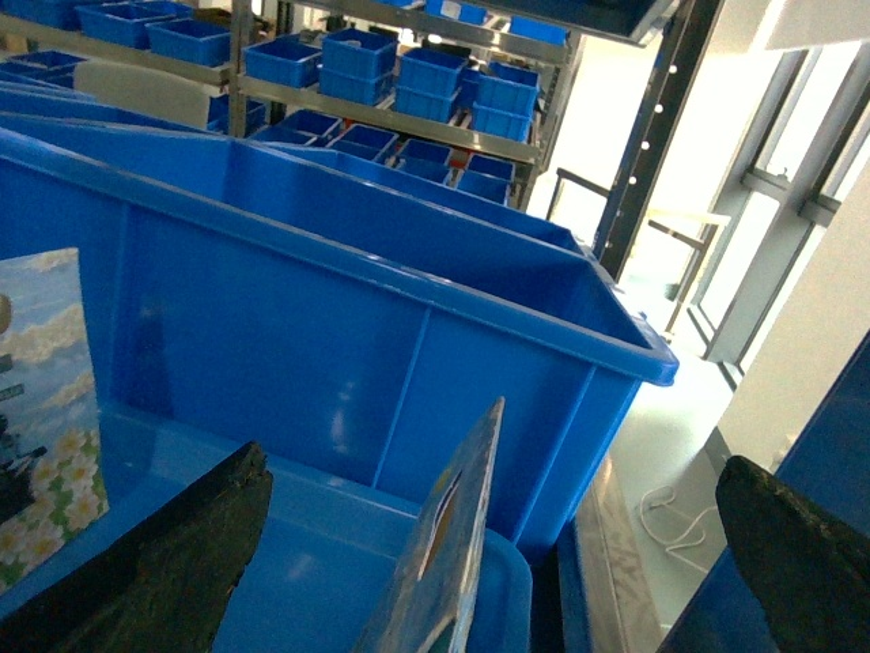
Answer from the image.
the flower gift bag horizontal side vs hand:
left
Image vertical correction to aim the jaws at the flower gift bag:
down
